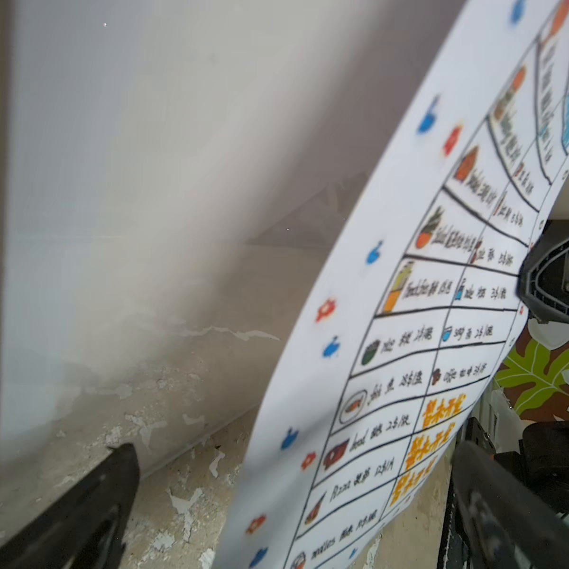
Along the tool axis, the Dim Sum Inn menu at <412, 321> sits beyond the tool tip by 1.0 inches.
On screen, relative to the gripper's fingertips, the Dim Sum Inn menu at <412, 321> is higher.
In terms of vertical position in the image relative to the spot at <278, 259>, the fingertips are further down.
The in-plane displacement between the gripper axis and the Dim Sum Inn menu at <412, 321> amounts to 1.4 inches to the right and 1.2 inches up.
